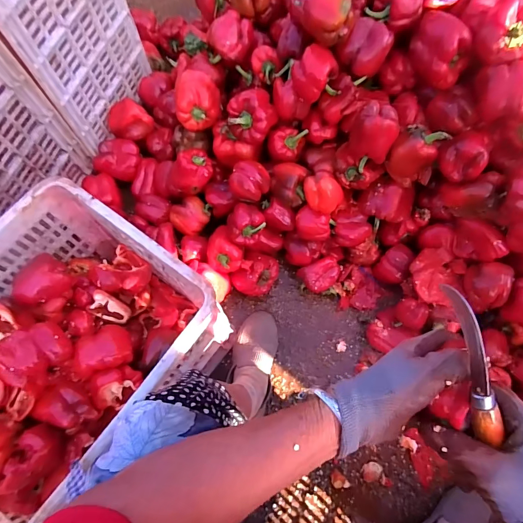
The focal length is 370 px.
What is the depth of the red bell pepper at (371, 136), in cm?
64.1
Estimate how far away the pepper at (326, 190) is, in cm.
70.6
